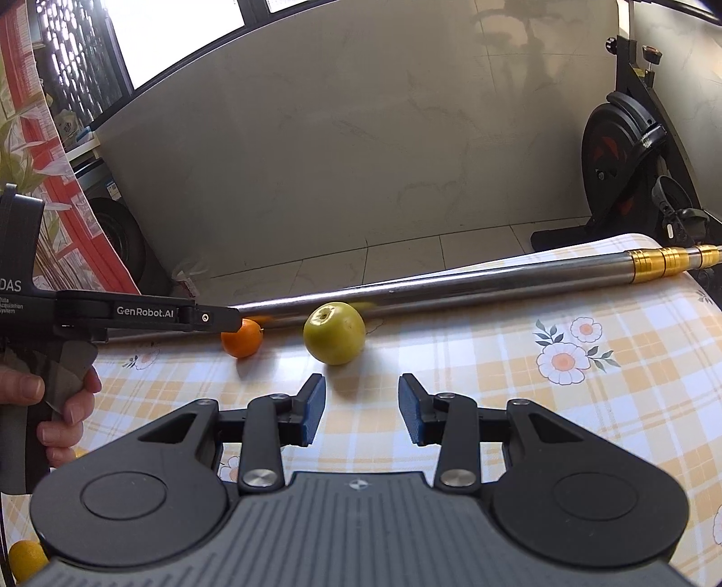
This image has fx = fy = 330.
Input: Next, the distance between the green apple located at 334,333 and the spot at pixel 213,418. [cm] Tell me briefly.
Output: Around 16.2 cm.
Input: From where this photo was taken, how far away is the spot at pixel 644,286 in cm? Tell me briefly.
Output: It's 21.9 cm away.
Input: Say which is nearer to the lens: the green apple located at 334,333 or the spot at pixel 115,207. Tell me briefly.
Output: the green apple located at 334,333
Input: Relative to the spot at pixel 213,418, how far back does the spot at pixel 226,264 sit in cm? Tell me briefly.
Output: Around 144.3 cm, I think.
Input: From this vantage point, how far off is the spot at pixel 513,202 in cm? Tell me briefly.
Output: Estimated at 117.3 cm.
